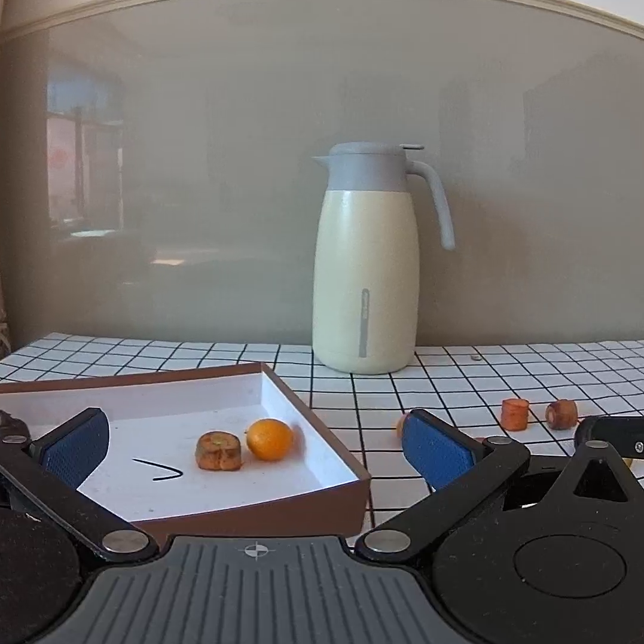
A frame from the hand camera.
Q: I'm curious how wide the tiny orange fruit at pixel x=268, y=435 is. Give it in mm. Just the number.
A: 37
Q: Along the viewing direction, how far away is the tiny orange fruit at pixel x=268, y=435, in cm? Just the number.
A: 34.3
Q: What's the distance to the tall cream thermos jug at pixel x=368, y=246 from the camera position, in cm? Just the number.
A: 49.3
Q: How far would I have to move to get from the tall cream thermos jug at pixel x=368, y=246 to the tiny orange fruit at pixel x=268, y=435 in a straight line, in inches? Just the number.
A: 10.0
